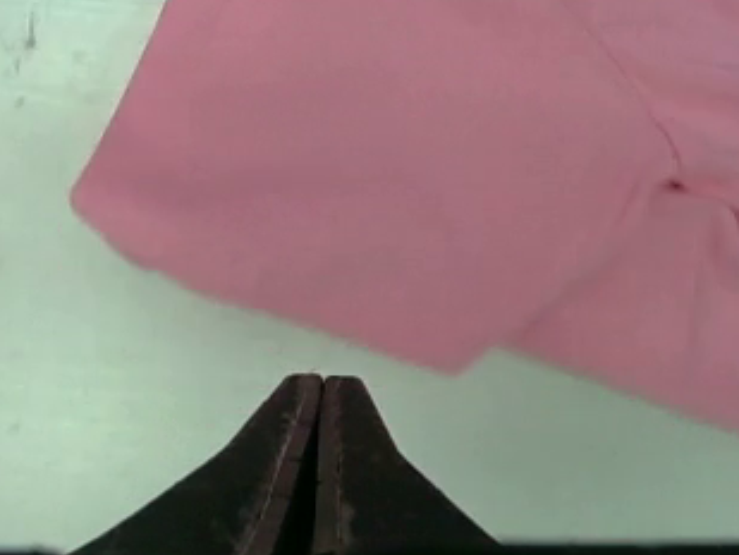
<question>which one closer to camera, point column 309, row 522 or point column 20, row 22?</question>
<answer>point column 309, row 522</answer>
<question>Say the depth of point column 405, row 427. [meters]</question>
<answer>about 0.378 m</answer>
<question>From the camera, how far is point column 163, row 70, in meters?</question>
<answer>about 0.346 m</answer>
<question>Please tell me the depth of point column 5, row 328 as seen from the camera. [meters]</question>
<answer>about 0.357 m</answer>
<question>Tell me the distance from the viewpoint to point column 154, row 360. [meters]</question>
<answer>about 0.364 m</answer>
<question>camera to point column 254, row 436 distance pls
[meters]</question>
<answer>about 0.113 m</answer>
